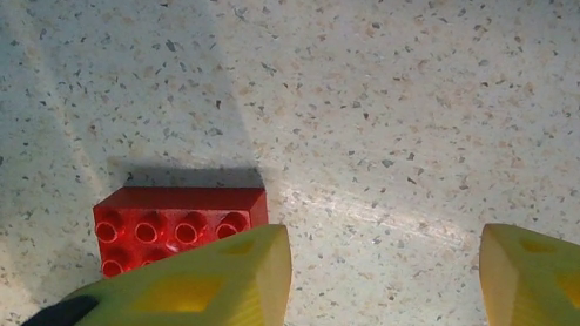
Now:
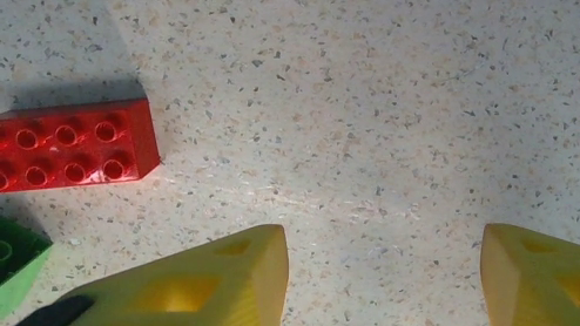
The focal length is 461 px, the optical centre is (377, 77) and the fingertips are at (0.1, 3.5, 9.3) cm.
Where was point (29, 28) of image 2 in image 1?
[151, 107]
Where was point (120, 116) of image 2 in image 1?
[240, 216]
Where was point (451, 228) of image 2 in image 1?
out of view
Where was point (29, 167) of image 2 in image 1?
[146, 260]
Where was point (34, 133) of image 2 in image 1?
[154, 227]
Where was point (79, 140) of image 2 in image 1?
[199, 239]
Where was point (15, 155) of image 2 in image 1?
[133, 246]
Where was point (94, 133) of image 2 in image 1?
[215, 233]
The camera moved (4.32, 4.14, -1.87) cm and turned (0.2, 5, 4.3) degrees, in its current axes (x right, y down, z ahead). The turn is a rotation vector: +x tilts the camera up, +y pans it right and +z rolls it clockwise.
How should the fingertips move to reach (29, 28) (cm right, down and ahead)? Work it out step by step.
In image 1: (151, 107)
Lens distortion: small
Without the rotation = (151, 107) rotated by (-0.2, -5, -4.3) degrees = (102, 129)
Shift in y = 129 - 28 = 101 px
Pixels from centre = 129 - 77 = 52 px
Depth = (focal length × move down - pixels from centre × move ahead) / shift = (461 × 4.14 - 52 × (-1.87)) / 101 = (1908.54 - (-97.24)) / 101 = 2005.78 / 101 = 19.9 cm
Right of the camera ≈ -15.2 cm
Down from the camera ≈ -2.1 cm
Offset = (right, down, depth) - fingertips = (-15.2, -2.1, 19.9) - (0.1, 3.5, 9.3) = (-15.3, -5.6, 10.6) cm
Is that point where the fingertips would close? no
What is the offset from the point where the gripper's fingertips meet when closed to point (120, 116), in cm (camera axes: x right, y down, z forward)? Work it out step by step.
In image 1: (240, 216)
Lens distortion: small
Without the rotation = (240, 216) rotated by (-0.2, -5, -4.3) degrees = (206, 234)
Shift in y = 234 - 116 = 118 px
Pixels from centre = 234 - 77 = 157 px
Depth = (focal length × move down - pixels from centre × move ahead) / shift = (461 × 4.14 - 157 × (-1.87)) / 118 = (1908.54 - (-293.59)) / 118 = 2202.13 / 118 = 18.7 cm
Right of the camera = (x - centre x) × depth / focal length = (120 - 377) × 18.7 / 461 = -10.4 cm
Down from the camera = (y - centre y) × depth / focal length = (116 - 77) × 18.7 / 461 = 1.6 cm
Offset = (right, down, depth) - fingertips = (-10.4, 1.6, 18.7) - (0.1, 3.5, 9.3) = (-10.5, -1.9, 9.4) cm
Is that point where the fingertips would close? no
